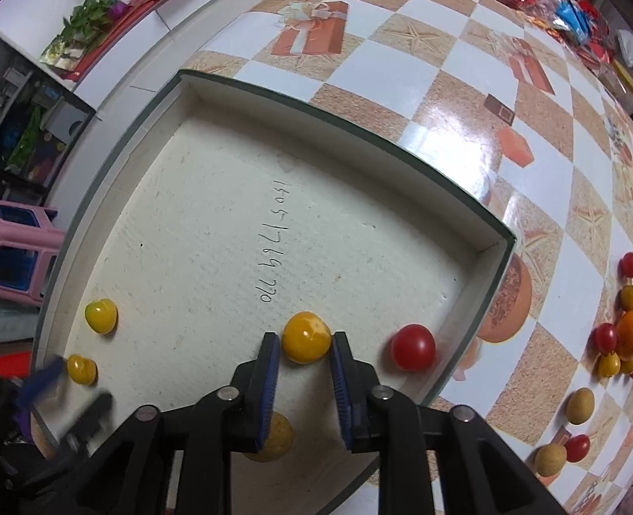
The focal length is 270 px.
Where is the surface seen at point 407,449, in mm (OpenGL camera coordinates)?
(21, -42, -48)

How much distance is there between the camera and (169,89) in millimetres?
130

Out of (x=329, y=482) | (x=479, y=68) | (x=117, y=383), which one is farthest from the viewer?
(x=479, y=68)

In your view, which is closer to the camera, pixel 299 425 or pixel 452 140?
pixel 299 425

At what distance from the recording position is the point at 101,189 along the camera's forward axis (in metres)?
0.127

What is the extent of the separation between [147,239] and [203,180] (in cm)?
5.0

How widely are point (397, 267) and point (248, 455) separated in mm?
117

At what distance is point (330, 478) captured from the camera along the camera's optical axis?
4.47 inches

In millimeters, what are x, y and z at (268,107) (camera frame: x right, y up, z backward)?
(-25, 80, -129)

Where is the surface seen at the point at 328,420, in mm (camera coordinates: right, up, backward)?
(7, -83, -123)

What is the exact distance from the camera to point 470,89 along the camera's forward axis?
0.493 feet

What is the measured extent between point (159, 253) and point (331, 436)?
0.463 feet

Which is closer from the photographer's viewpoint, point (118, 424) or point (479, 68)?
point (118, 424)

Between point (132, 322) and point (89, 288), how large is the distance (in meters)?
0.053

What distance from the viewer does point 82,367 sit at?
121 millimetres

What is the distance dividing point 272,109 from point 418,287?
0.119 meters

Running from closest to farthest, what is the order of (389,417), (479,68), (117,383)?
(389,417), (117,383), (479,68)

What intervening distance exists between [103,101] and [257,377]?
1494mm

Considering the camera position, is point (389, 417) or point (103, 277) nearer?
point (389, 417)

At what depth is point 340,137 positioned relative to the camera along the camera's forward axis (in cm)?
12.2

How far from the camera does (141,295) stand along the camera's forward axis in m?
0.139

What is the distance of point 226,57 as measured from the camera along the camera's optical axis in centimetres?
16.6

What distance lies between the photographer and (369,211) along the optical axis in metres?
0.136
